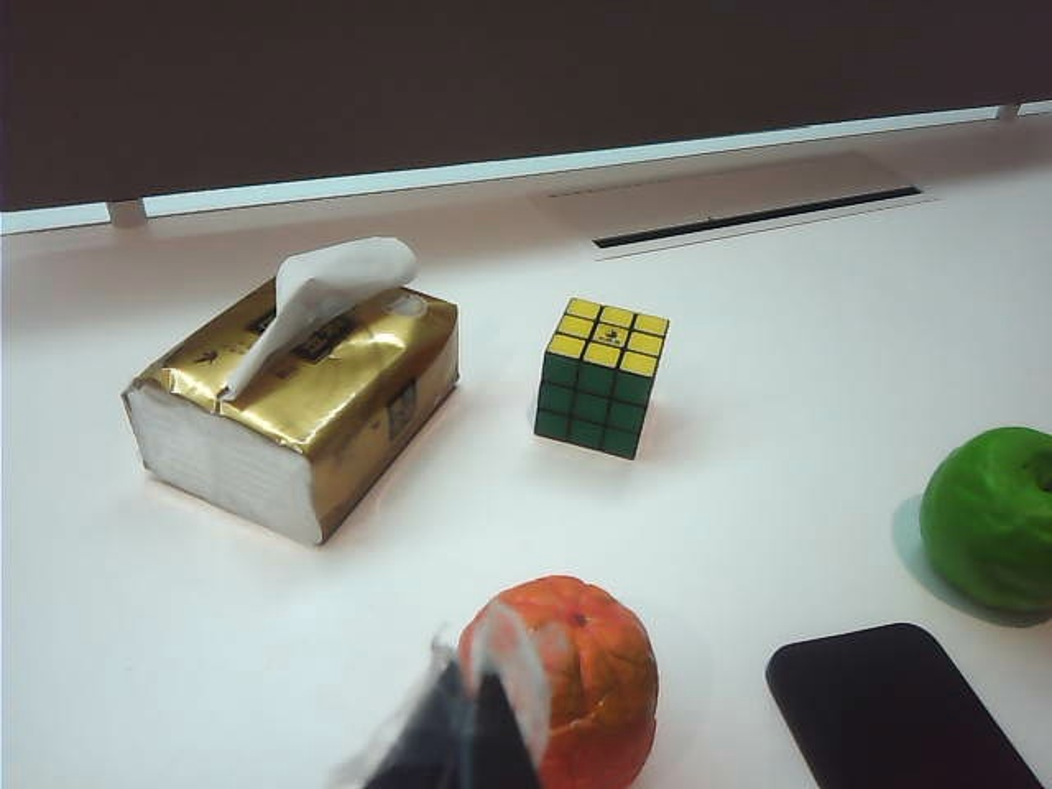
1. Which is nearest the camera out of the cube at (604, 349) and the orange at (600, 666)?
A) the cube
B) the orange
B) the orange
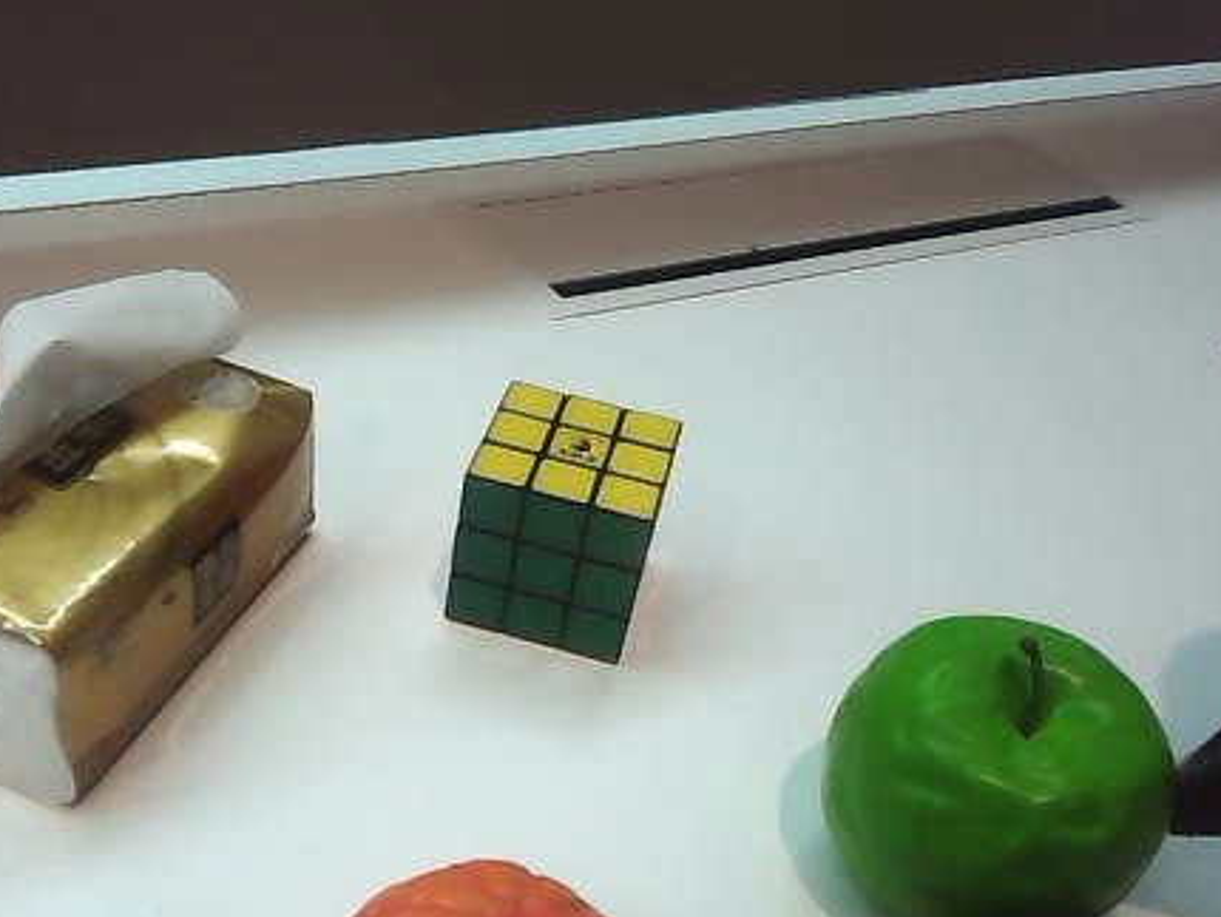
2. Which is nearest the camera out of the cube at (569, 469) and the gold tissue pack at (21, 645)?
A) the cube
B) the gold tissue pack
B) the gold tissue pack
